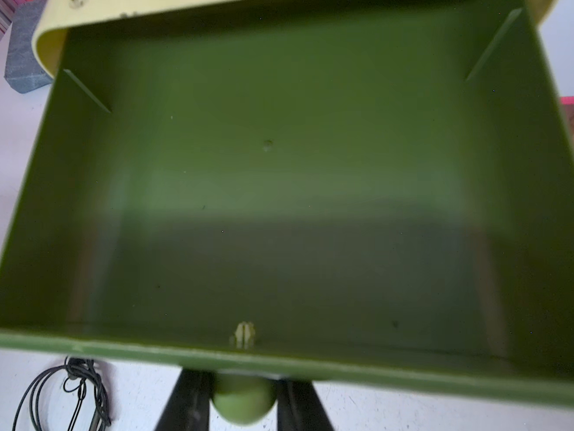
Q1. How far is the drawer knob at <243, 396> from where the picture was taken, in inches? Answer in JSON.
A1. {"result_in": 3}

